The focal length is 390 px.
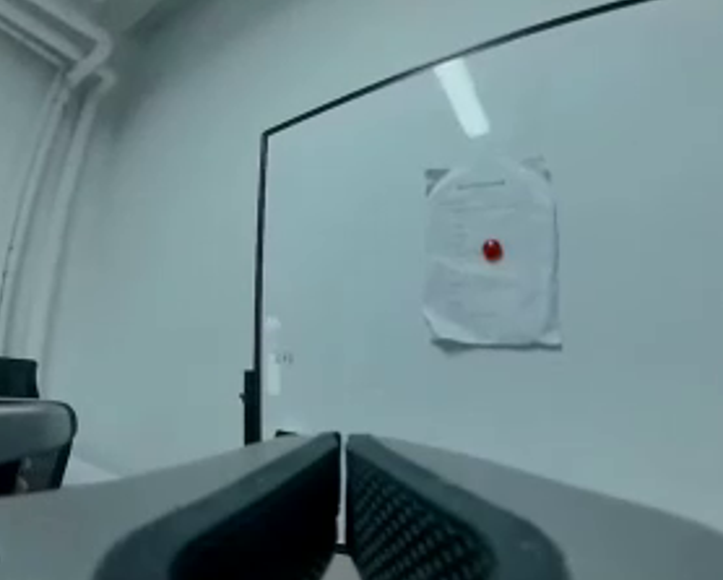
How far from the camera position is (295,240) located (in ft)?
2.601

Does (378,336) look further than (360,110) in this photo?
No

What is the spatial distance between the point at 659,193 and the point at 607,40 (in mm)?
304

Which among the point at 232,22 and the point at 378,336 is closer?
the point at 378,336

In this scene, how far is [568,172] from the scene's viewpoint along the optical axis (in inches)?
21.97

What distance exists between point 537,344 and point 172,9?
116.98 inches

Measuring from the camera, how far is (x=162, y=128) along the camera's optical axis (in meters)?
1.781

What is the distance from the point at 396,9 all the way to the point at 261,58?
0.649 metres

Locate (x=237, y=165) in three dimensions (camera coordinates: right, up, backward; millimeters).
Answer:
(-477, 475, -1416)

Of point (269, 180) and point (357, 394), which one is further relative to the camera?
point (269, 180)

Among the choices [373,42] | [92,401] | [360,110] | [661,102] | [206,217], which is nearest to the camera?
[661,102]

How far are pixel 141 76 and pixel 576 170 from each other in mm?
2633

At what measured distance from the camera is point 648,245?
490mm

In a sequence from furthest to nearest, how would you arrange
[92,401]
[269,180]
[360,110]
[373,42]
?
[92,401] > [373,42] > [269,180] > [360,110]

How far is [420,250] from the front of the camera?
2.159ft

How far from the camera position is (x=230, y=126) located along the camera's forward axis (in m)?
1.496

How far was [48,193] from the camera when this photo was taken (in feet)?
5.475

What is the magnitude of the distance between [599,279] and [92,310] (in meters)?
2.097

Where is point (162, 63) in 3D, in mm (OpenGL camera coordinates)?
(-1218, 1357, -1989)

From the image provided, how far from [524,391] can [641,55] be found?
588mm

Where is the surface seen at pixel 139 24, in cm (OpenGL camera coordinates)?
(-158.8, 185.1, -217.4)

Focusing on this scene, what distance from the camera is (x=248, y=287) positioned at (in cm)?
126.7

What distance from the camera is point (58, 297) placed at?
1684mm
